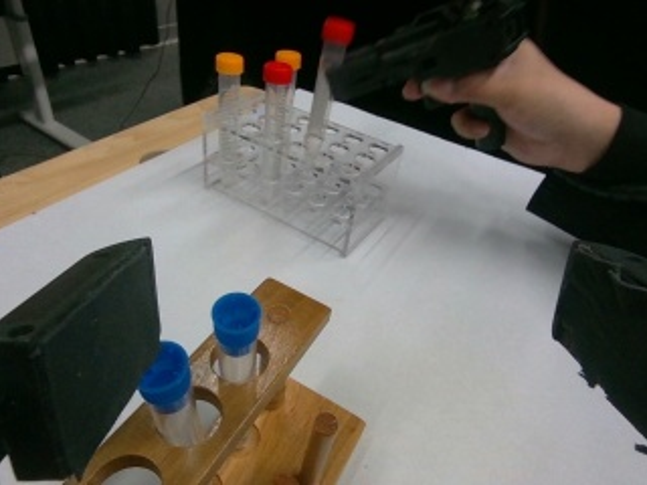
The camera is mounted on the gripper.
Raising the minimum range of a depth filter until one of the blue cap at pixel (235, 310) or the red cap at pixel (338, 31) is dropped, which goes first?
the blue cap
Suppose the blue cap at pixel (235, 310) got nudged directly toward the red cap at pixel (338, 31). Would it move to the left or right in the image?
right
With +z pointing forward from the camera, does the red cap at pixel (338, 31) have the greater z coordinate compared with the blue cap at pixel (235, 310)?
yes
